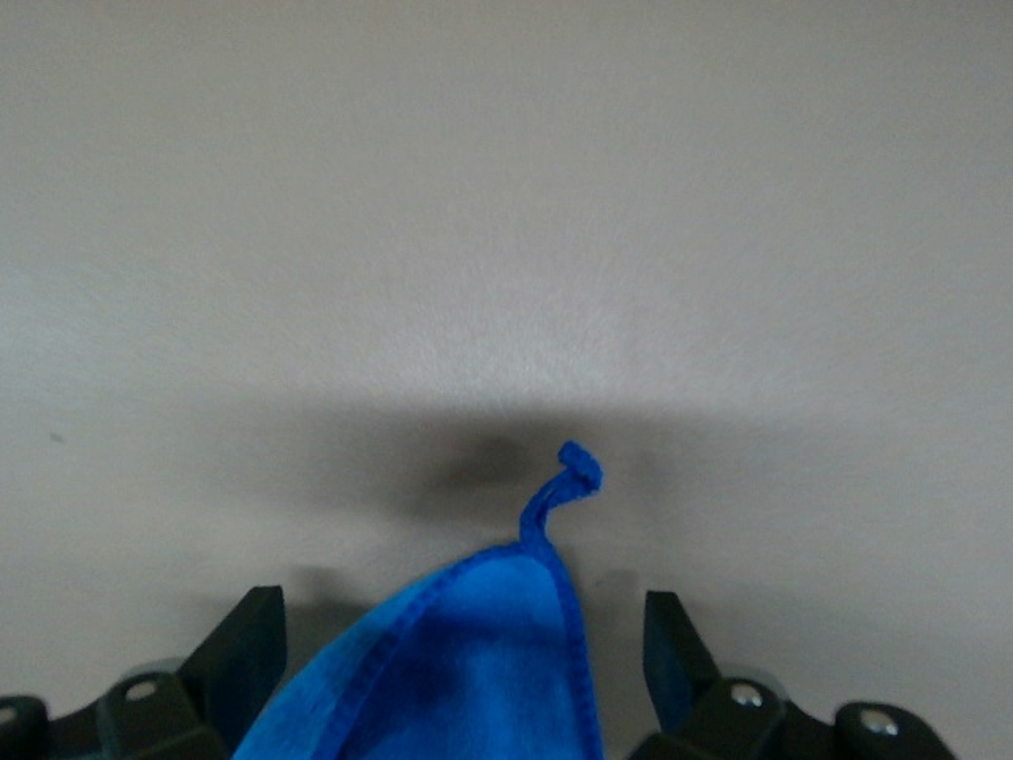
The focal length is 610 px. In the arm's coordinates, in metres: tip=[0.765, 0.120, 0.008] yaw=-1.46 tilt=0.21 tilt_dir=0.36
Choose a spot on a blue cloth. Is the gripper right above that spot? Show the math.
Blue cloth: pixel (469, 665)
Spot straight below the gripper: (470, 605)
Error right in the picture ≈ 0.000 m
Error up in the picture ≈ -0.014 m
Picture right, in the arm's axes = (cos(yaw), sin(yaw)) = (cos(-1.46), sin(-1.46)) = (0.111, -0.994)
Picture up, in the arm's axes = (-sin(yaw), cos(yaw)) = (0.994, 0.111)
Move = error right × picture right + error up × picture up = 0.000 × (0.111, -0.994) + (-0.014) × (0.994, 0.111) = (-0.014, -0.002) m
New position = tip + move = (0.765, 0.120) + (-0.014, -0.002) = (0.751, 0.118) m
Length of the move = √((-0.014)² + (-0.002)²) = 0.014 m
Lined up (within 0.02 m)? 0.014 < 0.02, so yes
